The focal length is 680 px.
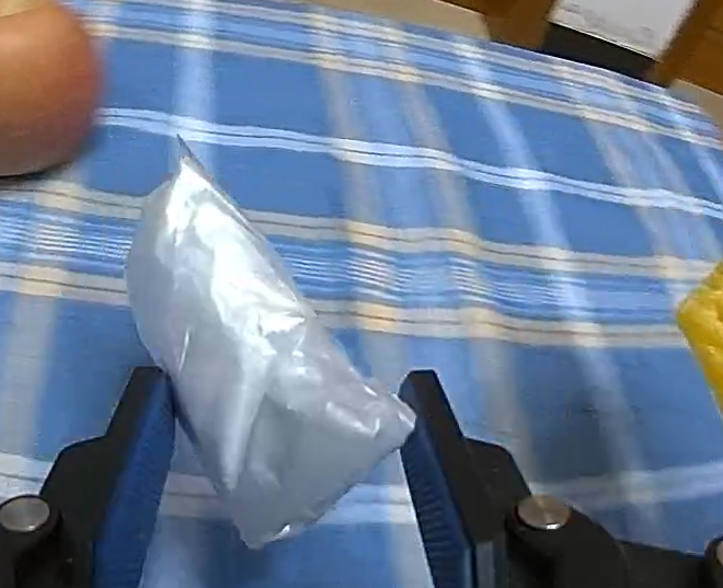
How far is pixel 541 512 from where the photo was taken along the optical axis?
0.272 feet

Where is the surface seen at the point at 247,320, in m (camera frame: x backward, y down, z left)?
(-0.113, 0.005, 0.019)

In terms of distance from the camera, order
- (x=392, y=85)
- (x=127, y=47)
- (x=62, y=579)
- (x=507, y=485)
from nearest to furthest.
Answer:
(x=62, y=579) < (x=507, y=485) < (x=127, y=47) < (x=392, y=85)

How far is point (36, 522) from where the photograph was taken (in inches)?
2.90

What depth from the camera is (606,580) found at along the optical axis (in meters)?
0.07

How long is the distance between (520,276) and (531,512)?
0.19m

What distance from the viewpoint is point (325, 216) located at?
0.824ft

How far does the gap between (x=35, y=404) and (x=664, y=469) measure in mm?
211

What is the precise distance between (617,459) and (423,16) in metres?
1.56

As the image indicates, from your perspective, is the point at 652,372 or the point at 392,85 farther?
the point at 392,85

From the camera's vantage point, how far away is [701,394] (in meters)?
0.25

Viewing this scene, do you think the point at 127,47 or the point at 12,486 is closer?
the point at 12,486

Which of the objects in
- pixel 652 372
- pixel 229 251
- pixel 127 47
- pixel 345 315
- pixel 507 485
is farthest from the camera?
pixel 127 47

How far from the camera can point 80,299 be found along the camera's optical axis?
0.649 feet

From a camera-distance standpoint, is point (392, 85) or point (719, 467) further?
point (392, 85)

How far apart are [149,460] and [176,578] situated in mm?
76

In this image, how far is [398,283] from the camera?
24.2 cm

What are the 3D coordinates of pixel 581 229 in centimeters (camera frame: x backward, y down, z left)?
(-29.3, -2.7, -10.0)

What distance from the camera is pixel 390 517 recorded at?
18.7 centimetres

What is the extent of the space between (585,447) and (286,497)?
0.14 m

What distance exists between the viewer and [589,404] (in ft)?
0.77

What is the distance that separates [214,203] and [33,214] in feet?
0.40

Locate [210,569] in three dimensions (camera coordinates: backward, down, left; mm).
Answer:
(-162, 72, 37)
